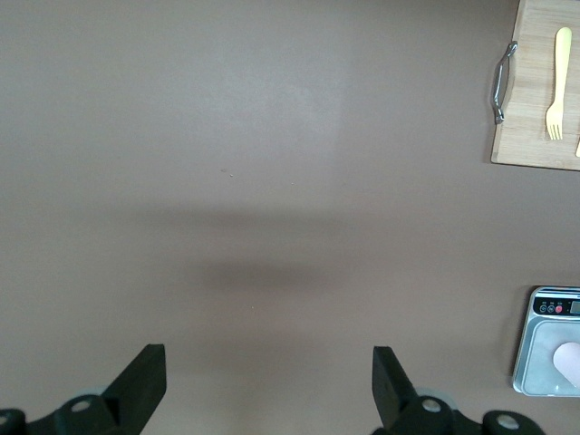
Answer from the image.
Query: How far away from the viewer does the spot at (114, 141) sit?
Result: approx. 50.3 cm
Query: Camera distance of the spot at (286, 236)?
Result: approx. 55.4 cm
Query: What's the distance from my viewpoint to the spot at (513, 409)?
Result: approx. 65.8 cm
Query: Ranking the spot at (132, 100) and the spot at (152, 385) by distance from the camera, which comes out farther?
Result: the spot at (132, 100)
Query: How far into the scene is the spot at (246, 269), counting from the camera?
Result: approx. 55.9 cm
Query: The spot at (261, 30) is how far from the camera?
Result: approx. 49.0 cm
